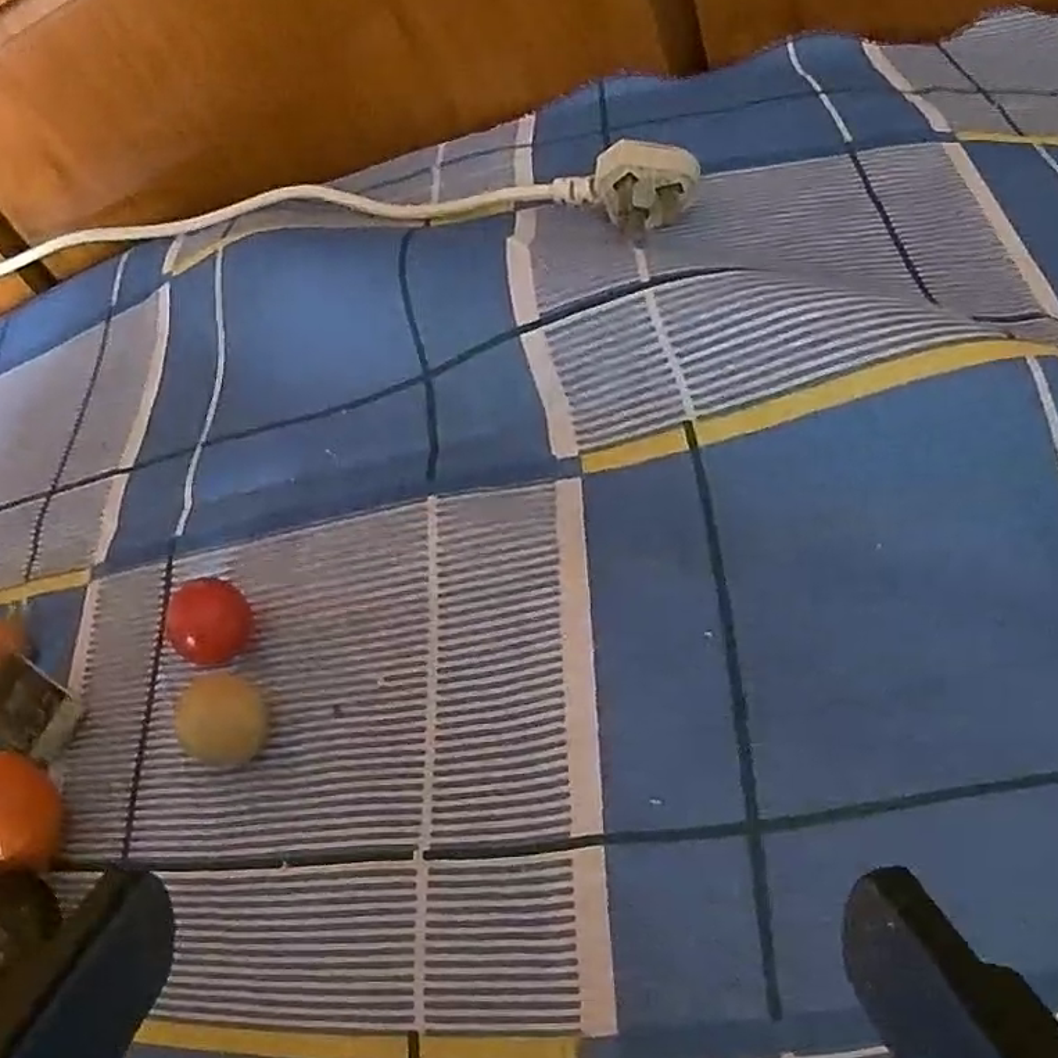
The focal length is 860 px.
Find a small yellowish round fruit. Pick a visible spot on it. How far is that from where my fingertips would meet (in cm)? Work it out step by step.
Where the fingertips would meet: pixel (513, 857), depth ≈ 12.9 cm
Small yellowish round fruit: pixel (219, 709), depth ≈ 21.3 cm
Forward = object depth - fingertip depth = 21.3 - 12.9 = 8.4 cm
Right of the fingertips ≈ -7.6 cm
Down from the fingertips ≈ -1.4 cm
Distance = sqrt(forward^2 + right^2 + down^2) = sqrt(8.4^2 + (-7.6)^2 + (-1.4)^2) = 11.4 cm
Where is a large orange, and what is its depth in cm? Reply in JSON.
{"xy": [4, 803], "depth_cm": 20.8}
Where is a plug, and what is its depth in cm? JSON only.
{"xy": [644, 183], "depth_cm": 26.5}
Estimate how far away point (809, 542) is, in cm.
20.4
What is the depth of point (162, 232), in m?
0.36
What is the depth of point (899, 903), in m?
0.09
